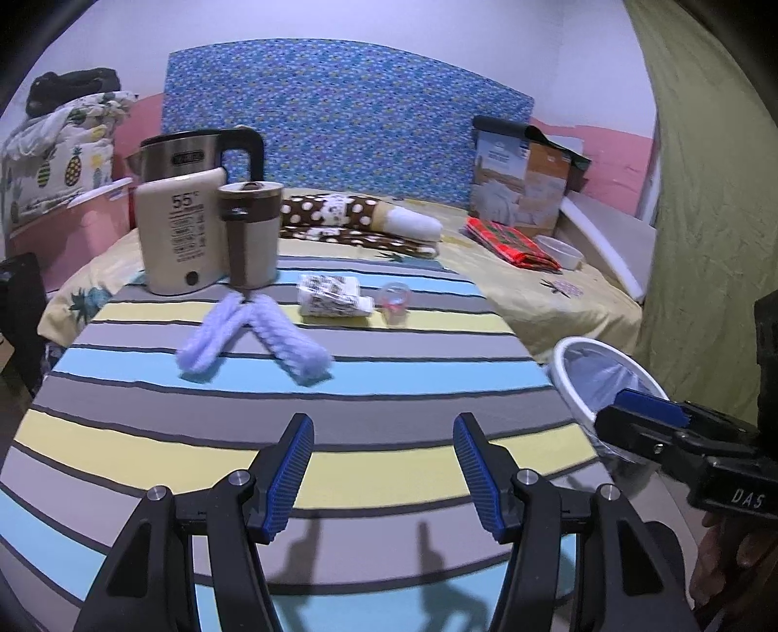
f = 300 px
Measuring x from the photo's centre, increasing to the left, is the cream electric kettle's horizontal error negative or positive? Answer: positive
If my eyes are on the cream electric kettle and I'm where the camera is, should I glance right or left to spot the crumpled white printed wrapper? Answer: right
